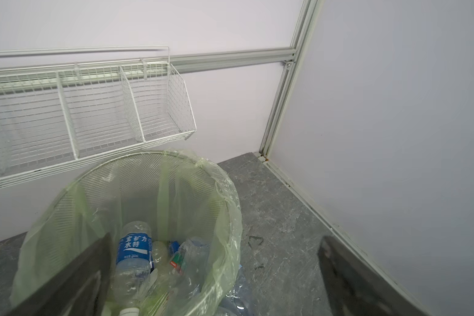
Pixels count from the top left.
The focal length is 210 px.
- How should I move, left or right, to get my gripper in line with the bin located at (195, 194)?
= left
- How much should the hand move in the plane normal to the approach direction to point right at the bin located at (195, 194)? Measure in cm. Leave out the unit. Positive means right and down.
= [-2.6, 19.3]
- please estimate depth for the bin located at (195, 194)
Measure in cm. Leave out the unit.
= 40.2
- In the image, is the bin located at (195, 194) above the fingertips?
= yes
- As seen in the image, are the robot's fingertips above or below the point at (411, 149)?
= below
